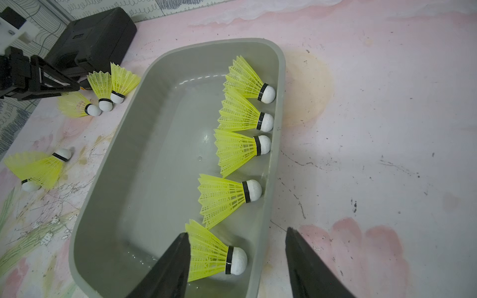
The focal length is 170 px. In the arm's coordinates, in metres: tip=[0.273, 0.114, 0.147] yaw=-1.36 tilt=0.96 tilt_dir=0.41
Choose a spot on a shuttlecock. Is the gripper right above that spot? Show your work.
Shuttlecock: pixel (216, 258)
Where the gripper would land: (257, 238)
Offset right in the image ≈ -0.052 m
Offset up in the image ≈ -0.020 m
Image right, in the arm's axes = (cos(yaw), sin(yaw)) = (cos(-1.36), sin(-1.36)) = (0.209, -0.978)
Image up, in the arm's axes = (-sin(yaw), cos(yaw)) = (0.978, 0.209)
Move = offset right * image right + offset up * image up = -0.052 * (0.209, -0.978) + (-0.020) * (0.978, 0.209) = (-0.030, 0.047) m
Target = tip + move = (0.273, 0.114) + (-0.030, 0.047) = (0.243, 0.161) m
Length of the move = sqrt((-0.030)^2 + 0.047^2) = 0.056 m
Lined up (within 0.02 m)? 0.056 >= 0.02, so no
